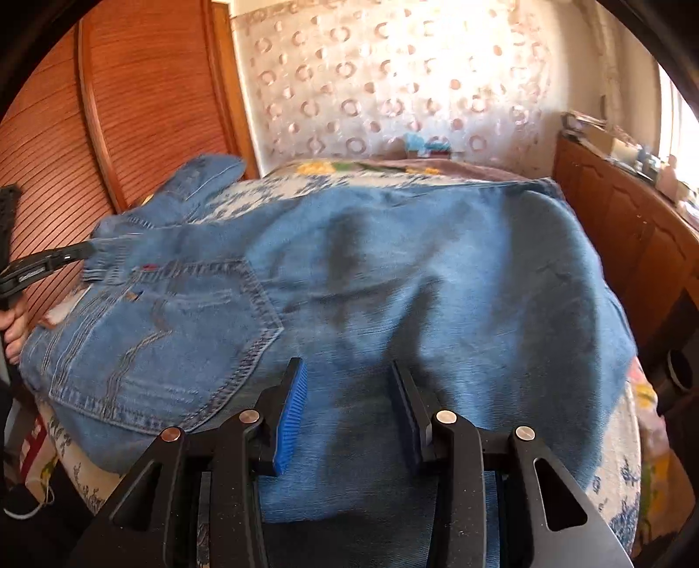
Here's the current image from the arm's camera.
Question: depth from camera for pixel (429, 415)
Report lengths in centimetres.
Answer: About 7.7 centimetres.

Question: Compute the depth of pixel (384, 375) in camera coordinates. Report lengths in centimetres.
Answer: About 11.1 centimetres.

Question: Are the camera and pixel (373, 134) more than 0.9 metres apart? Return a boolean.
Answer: True

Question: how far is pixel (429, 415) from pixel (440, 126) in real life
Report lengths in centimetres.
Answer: About 206.8 centimetres.

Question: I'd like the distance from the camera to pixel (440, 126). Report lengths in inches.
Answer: About 62.1 inches.

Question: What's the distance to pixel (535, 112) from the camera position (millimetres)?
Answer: About 1195 millimetres.

